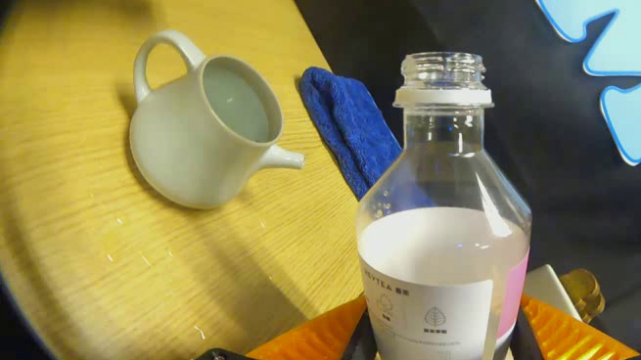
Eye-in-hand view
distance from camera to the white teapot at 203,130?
13.2 centimetres

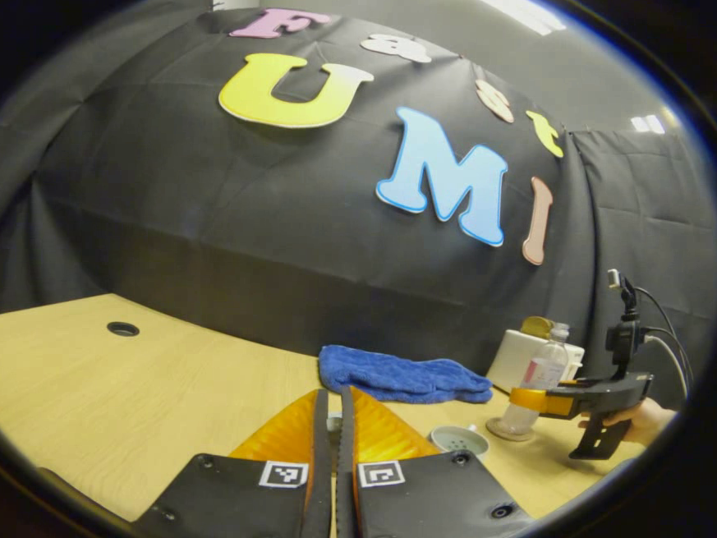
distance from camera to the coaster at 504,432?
28.8 centimetres

